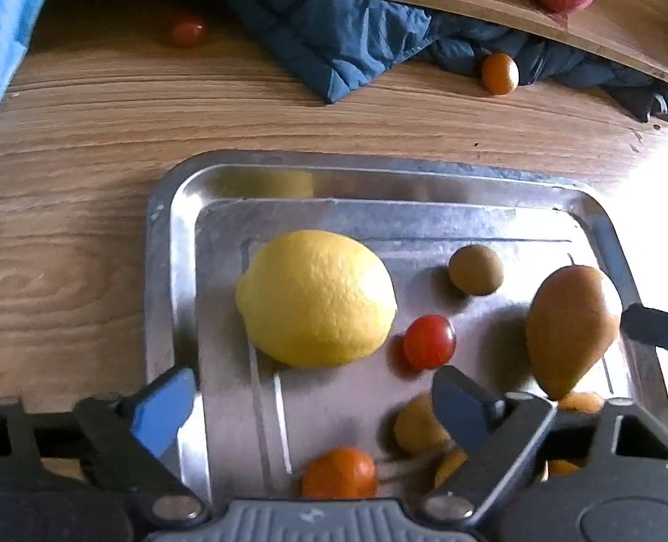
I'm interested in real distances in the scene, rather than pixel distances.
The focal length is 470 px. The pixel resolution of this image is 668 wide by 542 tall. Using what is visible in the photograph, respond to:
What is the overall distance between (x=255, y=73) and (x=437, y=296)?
17.4cm

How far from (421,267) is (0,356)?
0.20m

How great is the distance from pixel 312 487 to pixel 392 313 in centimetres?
7.3

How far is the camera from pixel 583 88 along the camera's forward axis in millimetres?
394

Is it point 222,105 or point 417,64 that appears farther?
point 417,64

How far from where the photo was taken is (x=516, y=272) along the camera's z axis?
0.25 metres

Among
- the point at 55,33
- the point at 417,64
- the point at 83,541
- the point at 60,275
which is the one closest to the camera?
the point at 83,541

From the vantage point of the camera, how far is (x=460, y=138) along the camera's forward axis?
0.968 ft

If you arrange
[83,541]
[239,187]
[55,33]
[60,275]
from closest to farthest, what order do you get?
[83,541]
[60,275]
[239,187]
[55,33]

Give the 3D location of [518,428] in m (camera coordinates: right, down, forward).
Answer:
(0.037, 0.032, 0.085)

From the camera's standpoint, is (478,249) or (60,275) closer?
(60,275)

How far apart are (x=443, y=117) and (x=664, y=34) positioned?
0.40m

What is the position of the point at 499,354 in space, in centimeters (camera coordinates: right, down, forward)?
(8.5, 4.3, 22.5)

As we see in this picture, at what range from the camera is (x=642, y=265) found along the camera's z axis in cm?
29.6

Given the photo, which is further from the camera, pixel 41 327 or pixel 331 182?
pixel 331 182

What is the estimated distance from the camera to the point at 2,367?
0.504ft

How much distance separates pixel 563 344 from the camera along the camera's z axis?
0.659 feet

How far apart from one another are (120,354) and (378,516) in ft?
0.48

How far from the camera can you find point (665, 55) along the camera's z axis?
37.7 cm

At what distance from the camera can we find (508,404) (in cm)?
10.1

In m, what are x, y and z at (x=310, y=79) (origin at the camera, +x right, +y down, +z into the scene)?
(-0.014, -0.118, 0.269)

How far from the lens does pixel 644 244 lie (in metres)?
0.31

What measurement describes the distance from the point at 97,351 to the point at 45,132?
0.425ft
